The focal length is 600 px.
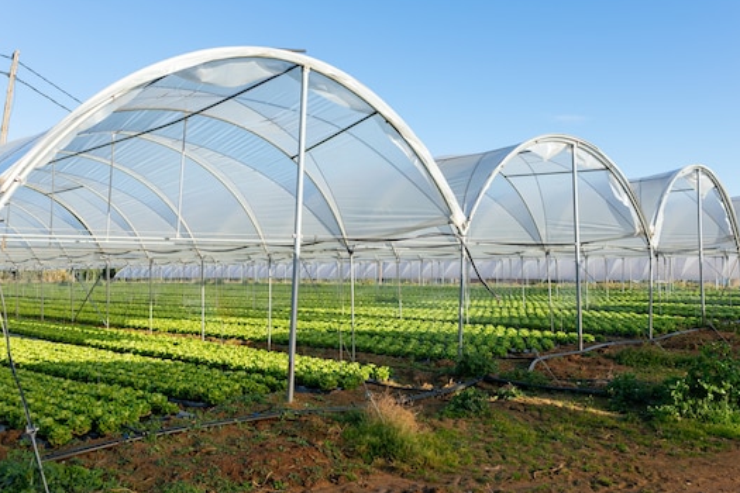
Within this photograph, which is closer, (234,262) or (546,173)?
(546,173)

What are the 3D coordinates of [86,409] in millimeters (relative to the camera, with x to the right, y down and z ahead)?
(-4272, 2453, 9072)

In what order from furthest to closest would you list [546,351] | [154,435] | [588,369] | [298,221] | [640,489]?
[546,351] > [588,369] > [298,221] > [154,435] > [640,489]

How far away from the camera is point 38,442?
27.4 feet

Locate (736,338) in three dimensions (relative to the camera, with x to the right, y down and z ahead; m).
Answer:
(11.93, 3.00, 19.48)

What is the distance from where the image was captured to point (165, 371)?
41.2 feet

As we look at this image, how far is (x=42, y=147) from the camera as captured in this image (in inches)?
300

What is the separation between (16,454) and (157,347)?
944 cm

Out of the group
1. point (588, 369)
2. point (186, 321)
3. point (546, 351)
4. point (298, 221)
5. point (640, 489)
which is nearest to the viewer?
point (640, 489)

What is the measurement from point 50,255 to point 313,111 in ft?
55.3

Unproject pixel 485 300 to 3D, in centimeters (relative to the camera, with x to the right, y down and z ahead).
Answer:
(780, 365, 4040)

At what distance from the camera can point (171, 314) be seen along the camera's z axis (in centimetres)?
2845

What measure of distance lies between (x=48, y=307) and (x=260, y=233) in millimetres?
21998

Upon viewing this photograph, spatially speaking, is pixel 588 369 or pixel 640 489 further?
pixel 588 369

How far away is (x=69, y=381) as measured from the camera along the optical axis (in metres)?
11.5

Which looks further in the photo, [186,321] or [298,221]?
[186,321]

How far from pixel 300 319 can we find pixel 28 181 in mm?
11728

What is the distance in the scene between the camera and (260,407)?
9.85m

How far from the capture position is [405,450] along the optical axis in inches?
293

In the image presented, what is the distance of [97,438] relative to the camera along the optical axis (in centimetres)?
862

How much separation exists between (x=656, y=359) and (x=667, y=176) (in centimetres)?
979

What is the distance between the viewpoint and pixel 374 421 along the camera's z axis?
315 inches

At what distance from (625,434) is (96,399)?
8.50 m
